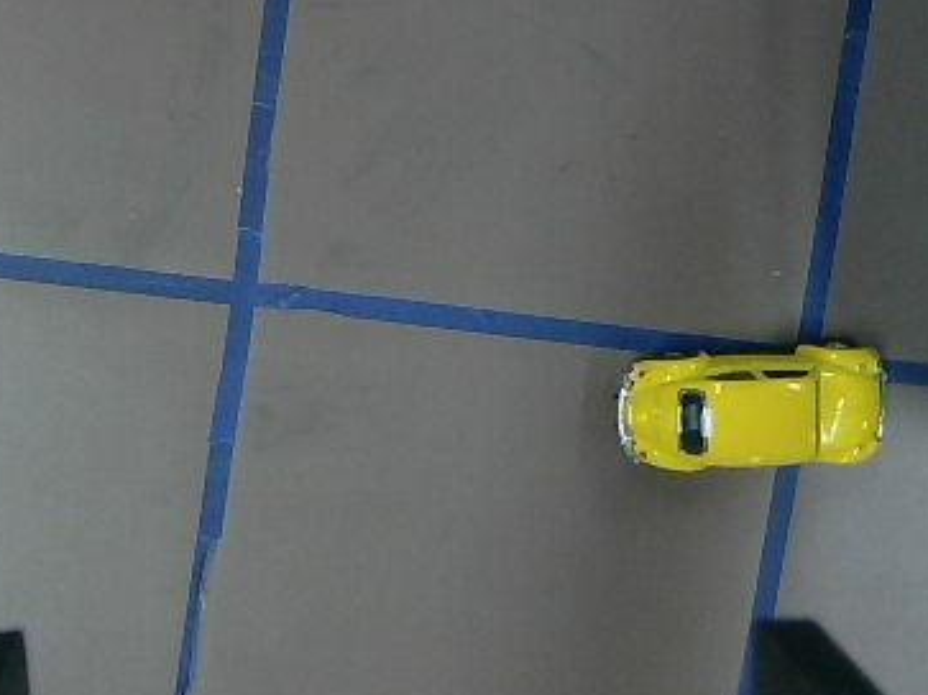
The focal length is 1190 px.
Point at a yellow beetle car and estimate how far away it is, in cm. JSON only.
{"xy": [701, 412], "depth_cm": 46.4}
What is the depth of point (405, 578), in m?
0.496
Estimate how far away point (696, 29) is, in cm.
48.3
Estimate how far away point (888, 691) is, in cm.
51.2
